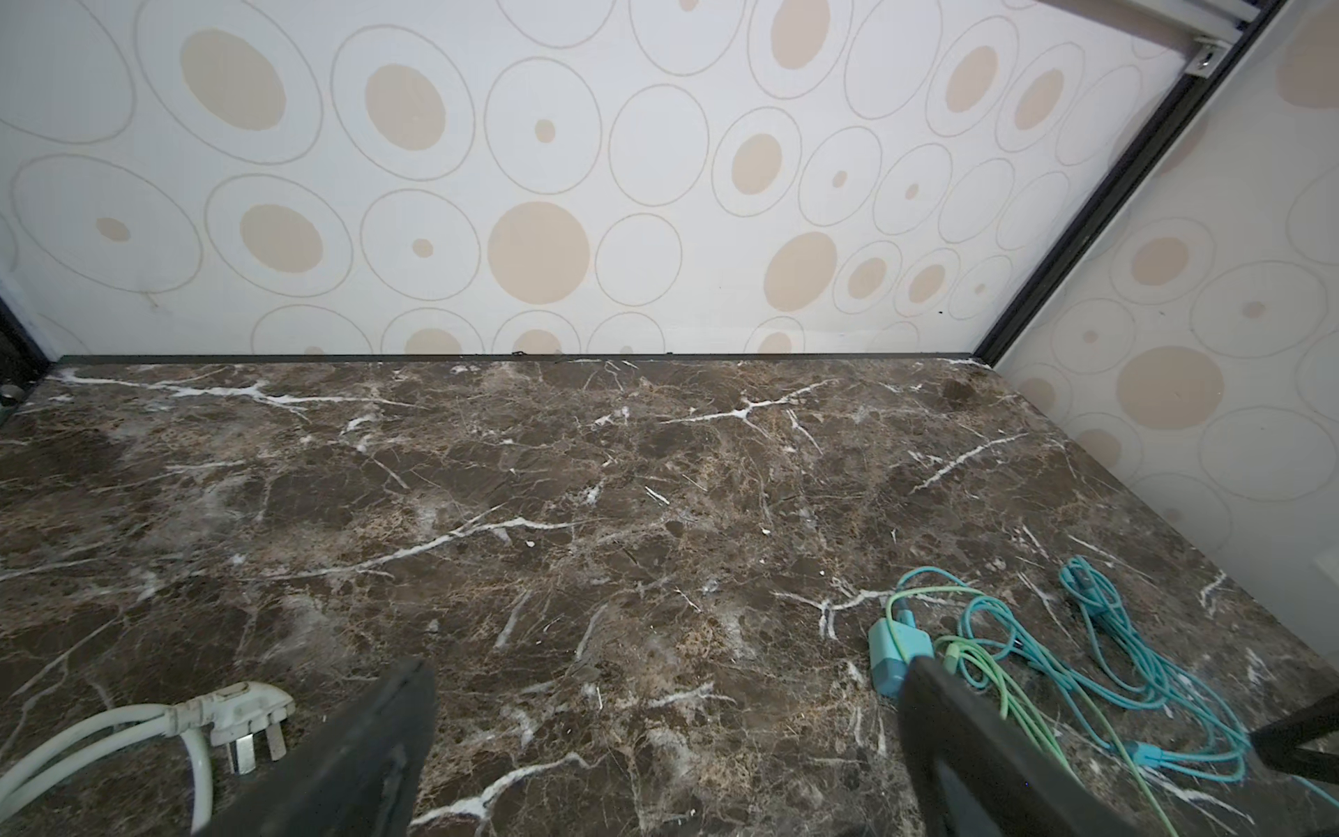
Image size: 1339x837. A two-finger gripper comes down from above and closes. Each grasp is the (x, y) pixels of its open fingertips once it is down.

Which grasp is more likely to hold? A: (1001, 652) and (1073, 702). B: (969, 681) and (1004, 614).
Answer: B

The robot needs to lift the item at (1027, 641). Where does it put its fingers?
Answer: [[1001, 627], [1020, 720]]

